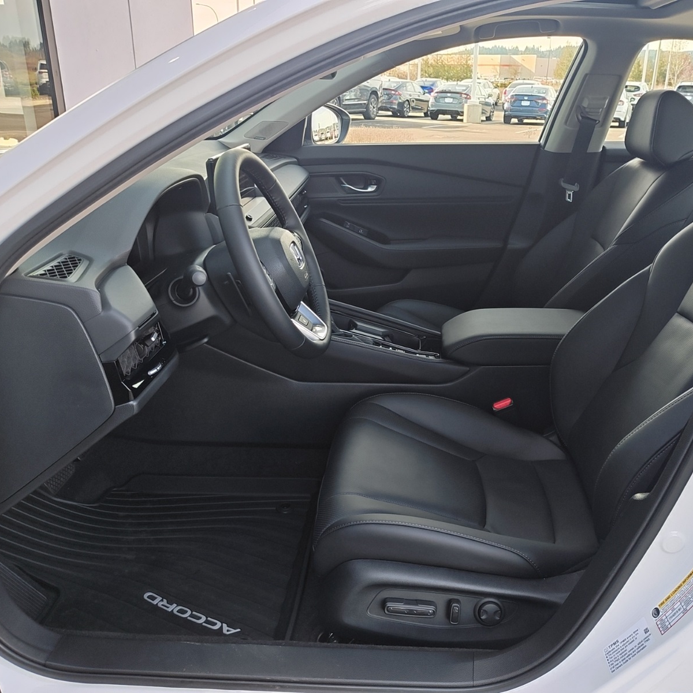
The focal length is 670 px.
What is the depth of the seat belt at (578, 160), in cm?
200.7
